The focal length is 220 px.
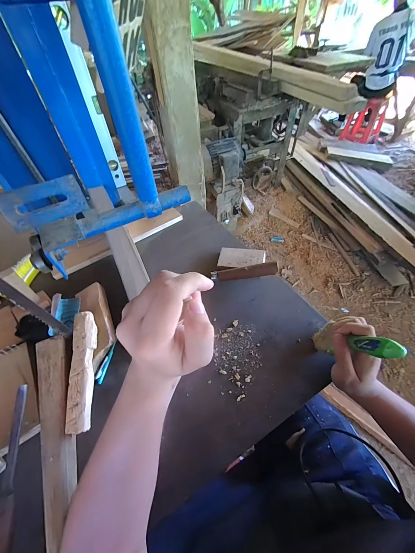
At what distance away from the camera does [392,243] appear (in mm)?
1377

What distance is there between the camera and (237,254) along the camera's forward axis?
570 millimetres

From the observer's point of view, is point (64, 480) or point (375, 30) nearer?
point (64, 480)

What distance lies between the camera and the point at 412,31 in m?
1.62

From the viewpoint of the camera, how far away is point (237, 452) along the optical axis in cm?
32.8

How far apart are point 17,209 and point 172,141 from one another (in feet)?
2.96

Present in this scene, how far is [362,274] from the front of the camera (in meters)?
1.43

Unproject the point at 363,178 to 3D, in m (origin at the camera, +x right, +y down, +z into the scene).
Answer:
(1.262, -0.782, 1.870)

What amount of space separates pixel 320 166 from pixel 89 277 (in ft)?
6.53

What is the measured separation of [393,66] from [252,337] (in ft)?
8.32

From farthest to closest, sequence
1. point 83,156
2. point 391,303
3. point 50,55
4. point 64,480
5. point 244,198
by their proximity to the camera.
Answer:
point 244,198, point 391,303, point 83,156, point 50,55, point 64,480

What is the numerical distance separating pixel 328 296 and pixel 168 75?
1.31 m

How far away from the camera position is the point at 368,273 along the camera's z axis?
4.681 feet

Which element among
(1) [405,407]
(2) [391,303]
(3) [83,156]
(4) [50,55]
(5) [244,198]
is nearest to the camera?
(1) [405,407]

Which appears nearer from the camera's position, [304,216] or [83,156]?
[83,156]

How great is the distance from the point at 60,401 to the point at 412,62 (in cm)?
287.4

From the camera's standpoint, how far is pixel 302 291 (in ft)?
4.63

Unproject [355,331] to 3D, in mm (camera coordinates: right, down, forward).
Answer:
(225, 85, 337)

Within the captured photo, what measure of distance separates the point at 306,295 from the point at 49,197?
1.39 metres

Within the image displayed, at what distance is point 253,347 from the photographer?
1.422ft

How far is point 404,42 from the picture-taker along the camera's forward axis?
1.69 meters

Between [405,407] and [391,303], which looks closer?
[405,407]

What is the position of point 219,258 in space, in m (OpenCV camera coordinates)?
(0.031, -0.042, 0.560)
